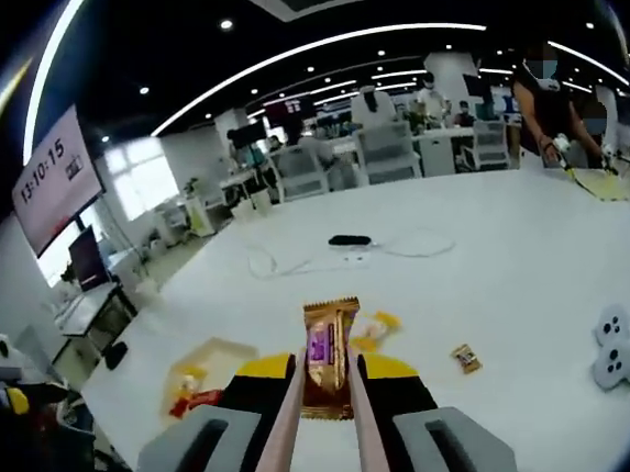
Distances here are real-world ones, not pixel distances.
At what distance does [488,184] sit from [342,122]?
5.30m

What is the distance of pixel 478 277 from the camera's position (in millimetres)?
344

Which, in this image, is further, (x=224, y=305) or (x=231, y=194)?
(x=231, y=194)

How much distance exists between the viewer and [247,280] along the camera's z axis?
585 millimetres

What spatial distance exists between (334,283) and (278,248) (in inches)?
11.18

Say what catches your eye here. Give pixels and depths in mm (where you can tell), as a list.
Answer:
- white cable (413,255)
- tray (222,356): 355 mm

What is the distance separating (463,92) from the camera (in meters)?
3.45

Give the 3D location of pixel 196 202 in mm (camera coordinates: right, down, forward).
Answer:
(-2025, -587, 3580)

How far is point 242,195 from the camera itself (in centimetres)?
381.1

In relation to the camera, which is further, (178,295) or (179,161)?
(179,161)

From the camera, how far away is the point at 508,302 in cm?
26.9

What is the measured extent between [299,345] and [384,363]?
0.958ft

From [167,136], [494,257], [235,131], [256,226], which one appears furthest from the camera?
[167,136]

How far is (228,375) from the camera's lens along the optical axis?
1.026ft

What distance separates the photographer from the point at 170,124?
14.591 feet

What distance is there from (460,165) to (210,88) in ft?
13.77

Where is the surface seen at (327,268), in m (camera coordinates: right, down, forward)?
(0.028, 0.074, 0.530)

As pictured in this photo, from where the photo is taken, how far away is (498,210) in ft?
1.69
